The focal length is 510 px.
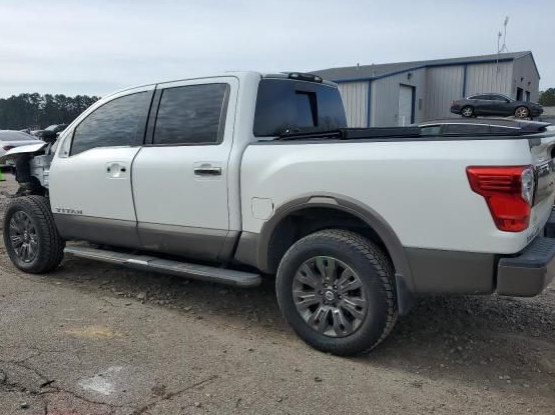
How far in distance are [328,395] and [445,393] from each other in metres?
0.71

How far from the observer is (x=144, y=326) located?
406 centimetres

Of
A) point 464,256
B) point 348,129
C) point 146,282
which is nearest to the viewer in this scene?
point 464,256

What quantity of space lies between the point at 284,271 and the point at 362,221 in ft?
2.13

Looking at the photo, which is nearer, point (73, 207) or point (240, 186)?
point (240, 186)

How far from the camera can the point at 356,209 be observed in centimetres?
328

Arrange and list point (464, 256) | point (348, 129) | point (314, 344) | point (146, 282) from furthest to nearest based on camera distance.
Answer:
point (146, 282), point (348, 129), point (314, 344), point (464, 256)

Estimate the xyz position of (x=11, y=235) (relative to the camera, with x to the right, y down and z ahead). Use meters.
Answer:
(-2.89, 0.30, 5.51)

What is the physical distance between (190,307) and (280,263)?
3.83 feet

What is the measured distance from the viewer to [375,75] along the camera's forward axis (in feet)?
90.7

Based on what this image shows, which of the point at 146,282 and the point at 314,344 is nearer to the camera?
the point at 314,344

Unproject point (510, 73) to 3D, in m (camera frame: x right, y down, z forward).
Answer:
(14.13, -8.14, 31.05)

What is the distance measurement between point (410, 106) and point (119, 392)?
1199 inches

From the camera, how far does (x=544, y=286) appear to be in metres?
2.89

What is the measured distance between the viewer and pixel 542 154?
3.20 m

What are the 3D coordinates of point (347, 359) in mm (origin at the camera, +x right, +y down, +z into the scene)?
(475, 1039, 3466)

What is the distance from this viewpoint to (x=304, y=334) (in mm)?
3607

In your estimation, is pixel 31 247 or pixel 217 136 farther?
pixel 31 247

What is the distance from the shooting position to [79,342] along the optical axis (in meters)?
3.76

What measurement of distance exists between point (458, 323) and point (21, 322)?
11.6 feet

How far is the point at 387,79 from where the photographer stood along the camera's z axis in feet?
91.3

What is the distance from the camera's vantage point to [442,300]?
14.8 feet

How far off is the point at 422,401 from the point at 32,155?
15.1 feet
